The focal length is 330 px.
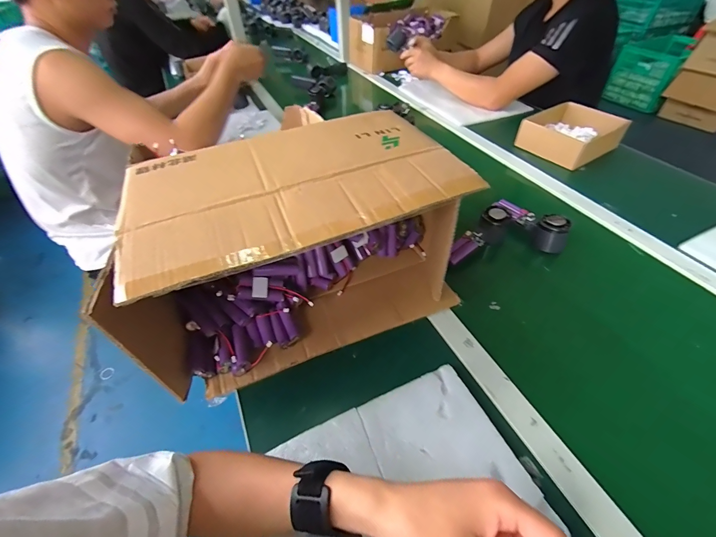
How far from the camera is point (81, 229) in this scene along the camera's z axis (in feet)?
2.83

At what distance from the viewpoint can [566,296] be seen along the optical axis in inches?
22.66

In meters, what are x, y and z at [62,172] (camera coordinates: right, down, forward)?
(-0.679, -0.220, 0.763)

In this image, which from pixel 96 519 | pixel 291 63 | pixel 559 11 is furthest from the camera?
pixel 291 63

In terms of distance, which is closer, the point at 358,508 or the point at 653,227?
the point at 358,508

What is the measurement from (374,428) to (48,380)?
6.189 ft

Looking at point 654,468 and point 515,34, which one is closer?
point 654,468

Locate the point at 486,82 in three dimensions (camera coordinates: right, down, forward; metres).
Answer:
(0.405, -0.583, 1.043)

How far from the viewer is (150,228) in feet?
1.17

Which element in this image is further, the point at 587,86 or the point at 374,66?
the point at 374,66

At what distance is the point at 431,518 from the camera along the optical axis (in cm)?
21.5

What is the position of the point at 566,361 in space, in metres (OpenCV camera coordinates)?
(0.345, 0.154, 0.549)

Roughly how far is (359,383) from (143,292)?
0.909ft

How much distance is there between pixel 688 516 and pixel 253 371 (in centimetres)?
57.3

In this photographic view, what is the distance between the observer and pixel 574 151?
2.584 feet

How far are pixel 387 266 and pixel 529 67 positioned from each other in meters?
0.83

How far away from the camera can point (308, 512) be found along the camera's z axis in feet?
0.82

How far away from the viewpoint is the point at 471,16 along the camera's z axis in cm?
177.5

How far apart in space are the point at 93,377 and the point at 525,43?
1.96 meters

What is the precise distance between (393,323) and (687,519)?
1.385ft

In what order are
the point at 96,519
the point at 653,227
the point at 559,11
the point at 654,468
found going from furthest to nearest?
the point at 559,11 → the point at 653,227 → the point at 654,468 → the point at 96,519

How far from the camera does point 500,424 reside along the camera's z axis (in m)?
0.41

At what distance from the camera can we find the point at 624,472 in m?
0.46
